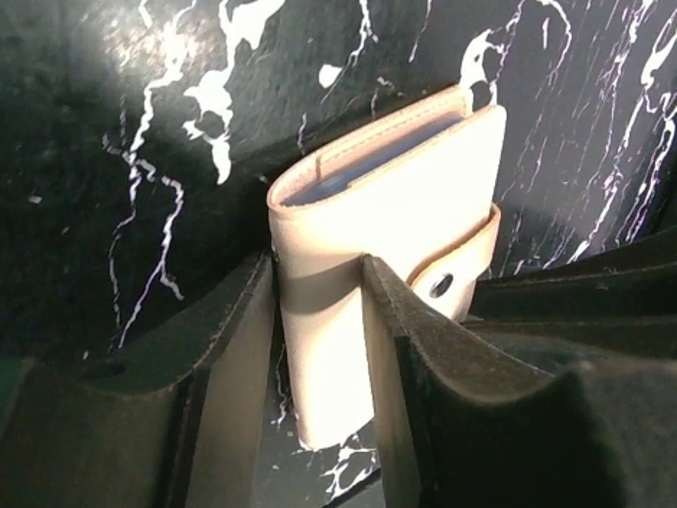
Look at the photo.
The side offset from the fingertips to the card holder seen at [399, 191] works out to twenty-one millimetres right.
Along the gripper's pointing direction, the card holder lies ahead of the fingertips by thirteen millimetres.
